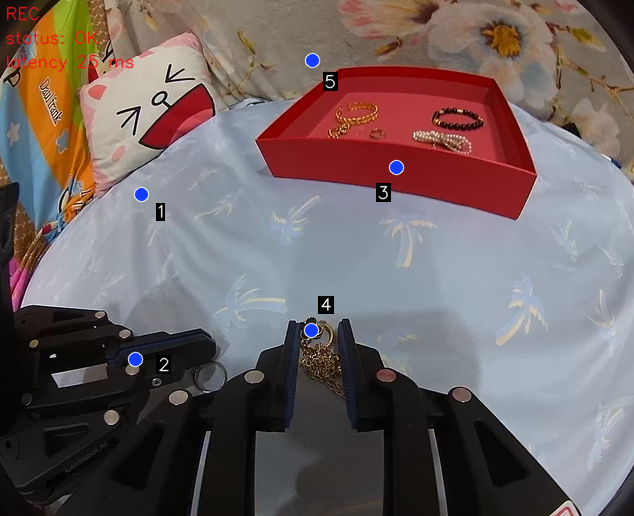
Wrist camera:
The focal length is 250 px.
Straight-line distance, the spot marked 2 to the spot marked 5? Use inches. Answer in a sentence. The Euclidean distance from the spot marked 2 to the spot marked 5 measures 20.6 inches.
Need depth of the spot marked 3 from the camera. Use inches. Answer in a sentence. From where the picture was taken, the spot marked 3 is about 6.9 inches away.
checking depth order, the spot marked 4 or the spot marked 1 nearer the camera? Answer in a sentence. Comparing the spot marked 4 and the spot marked 1, the smaller distance from the camera belongs to the spot marked 4.
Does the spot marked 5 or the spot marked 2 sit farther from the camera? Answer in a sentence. Of the pair the spot marked 5 and the spot marked 2, the one farther out is the spot marked 5.
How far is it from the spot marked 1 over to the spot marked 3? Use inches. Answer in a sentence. The 3D distance between the spot marked 1 and the spot marked 3 comes to 14.4 inches.
